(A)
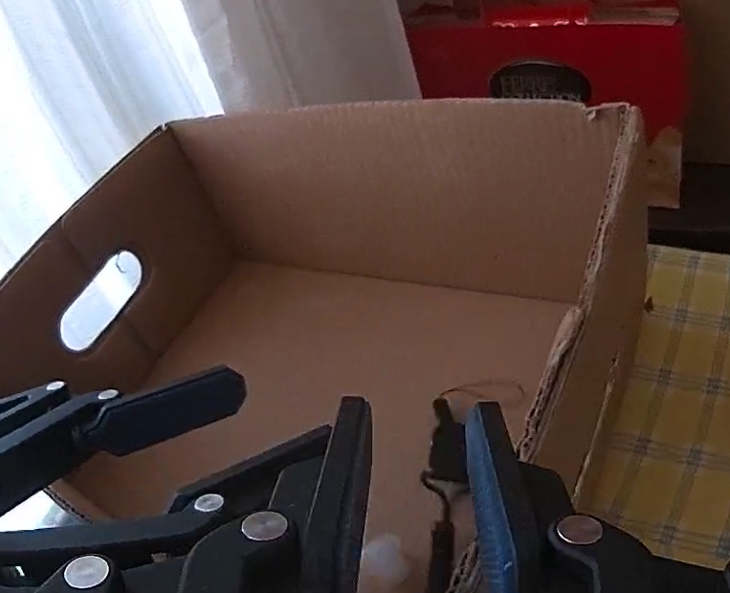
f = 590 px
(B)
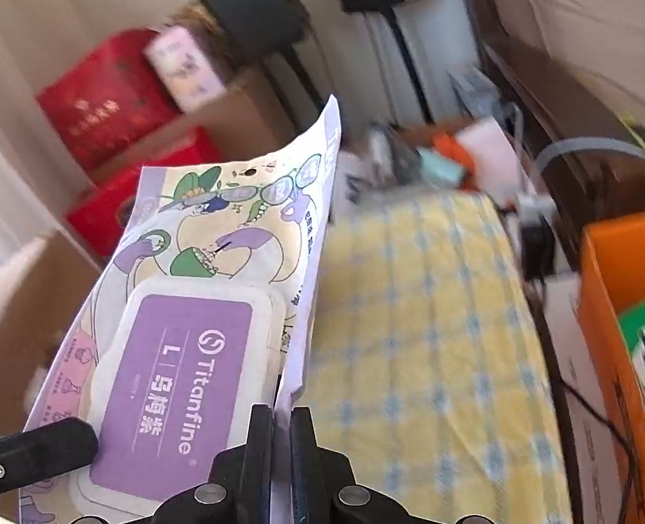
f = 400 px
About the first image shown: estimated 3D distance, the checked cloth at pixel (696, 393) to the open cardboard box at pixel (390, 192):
9 in
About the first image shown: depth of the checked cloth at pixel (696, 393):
11 in
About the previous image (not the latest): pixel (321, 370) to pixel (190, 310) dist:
6 in
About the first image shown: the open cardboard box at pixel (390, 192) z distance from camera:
14 in
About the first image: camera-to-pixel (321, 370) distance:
15 in
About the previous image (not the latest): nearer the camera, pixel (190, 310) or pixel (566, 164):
Pixel (566, 164)
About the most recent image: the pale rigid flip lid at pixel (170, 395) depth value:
5 in
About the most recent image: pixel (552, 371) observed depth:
11 in
